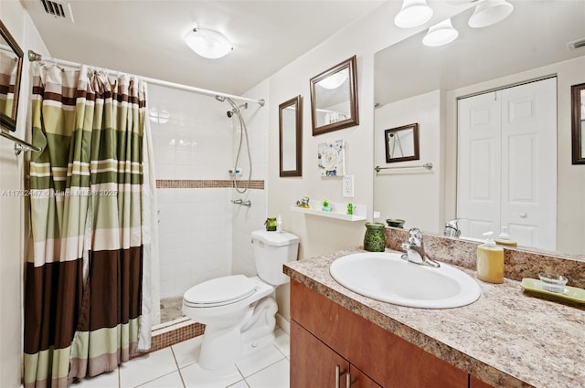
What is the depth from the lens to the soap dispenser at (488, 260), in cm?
87.5
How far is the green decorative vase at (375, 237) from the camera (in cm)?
125.3
